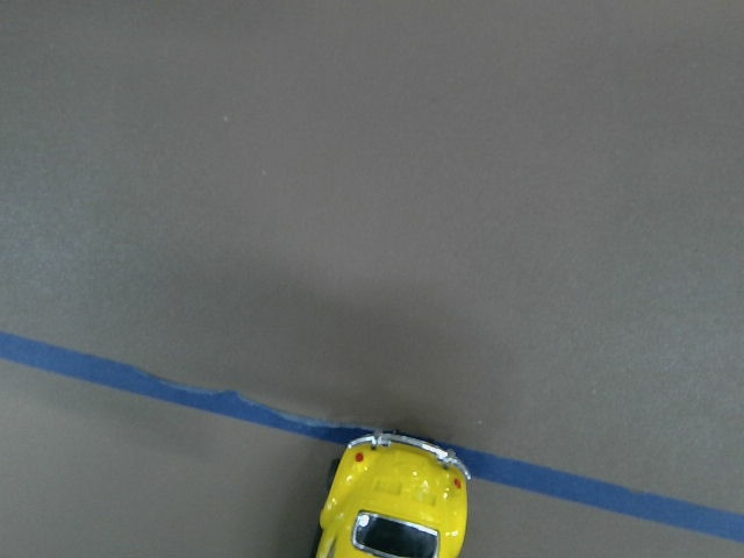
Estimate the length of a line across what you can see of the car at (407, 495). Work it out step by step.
True span: about 4.5 cm
Opposite edges: (327, 495), (466, 495)
Span in the image = 466 - 327 = 139 px
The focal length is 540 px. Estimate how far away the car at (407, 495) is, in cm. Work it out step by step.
Distance = focal length * true span / span in the image = 540 * 4.5 / 139 = 17.5 cm
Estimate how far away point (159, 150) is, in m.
0.195
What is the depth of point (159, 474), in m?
0.207
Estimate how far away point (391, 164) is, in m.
0.190
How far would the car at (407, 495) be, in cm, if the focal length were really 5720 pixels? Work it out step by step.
Distance = focal length * true span / span in the image = 5720 * 4.5 / 139 = 185.2 cm
